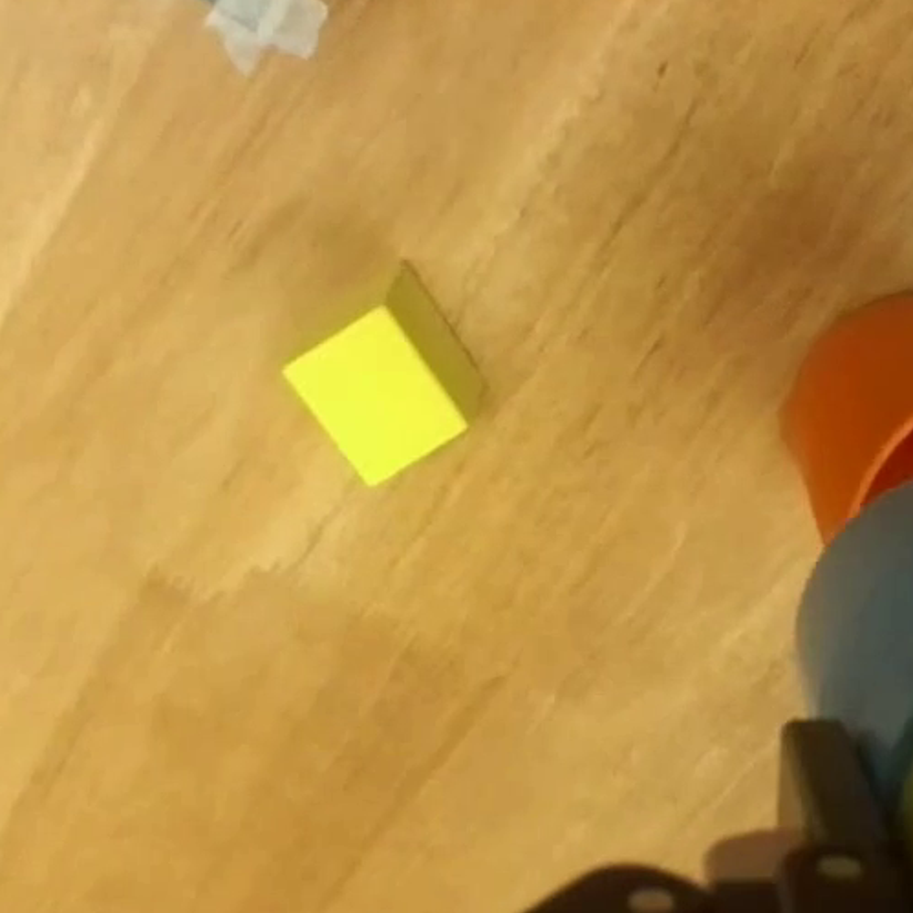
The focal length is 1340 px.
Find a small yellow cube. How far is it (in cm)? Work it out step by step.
Pixel: (386, 377)
Edges: (326, 429), (453, 333)
Size in the image = √((453 − 326)² + (429 − 333)²) = 159 px
Actual size ≈ 3.8 cm
Distance = focal length × actual size / size in the image = 1340 × 3.8 / 159 = 32.0 cm
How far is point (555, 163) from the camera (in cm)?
30.8
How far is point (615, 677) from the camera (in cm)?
38.3
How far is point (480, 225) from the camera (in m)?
0.313
